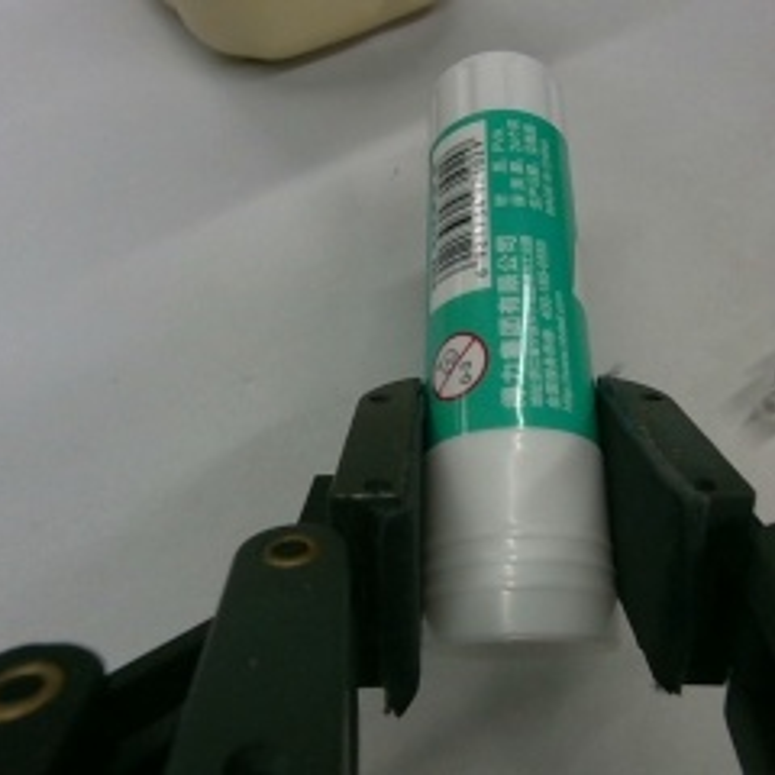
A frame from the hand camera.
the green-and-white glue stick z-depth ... 3 inches
